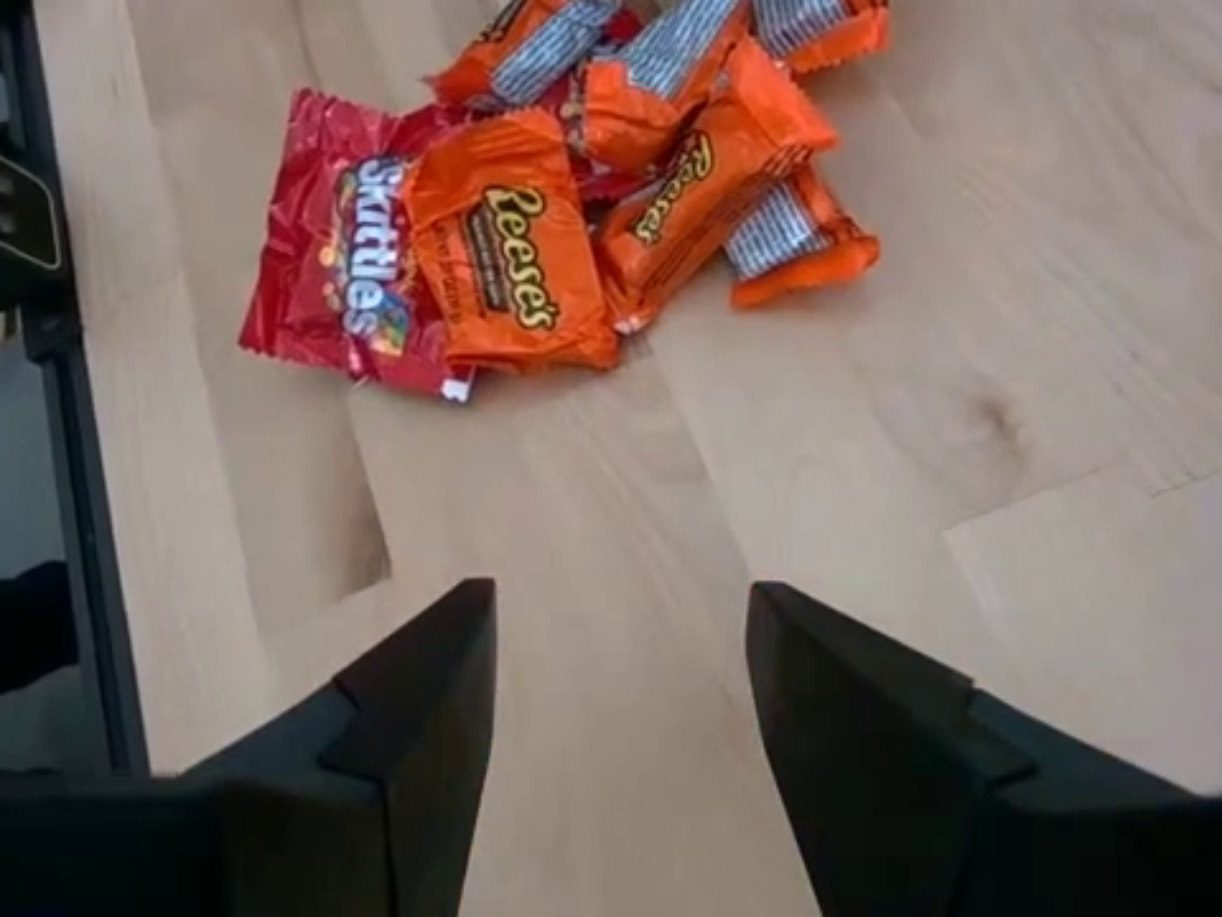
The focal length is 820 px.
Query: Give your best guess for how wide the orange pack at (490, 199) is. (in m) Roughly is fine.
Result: 0.05
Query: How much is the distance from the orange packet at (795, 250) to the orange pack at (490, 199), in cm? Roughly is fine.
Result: 9
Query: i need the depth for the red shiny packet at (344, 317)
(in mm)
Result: 252
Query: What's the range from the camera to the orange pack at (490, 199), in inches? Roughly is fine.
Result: 10
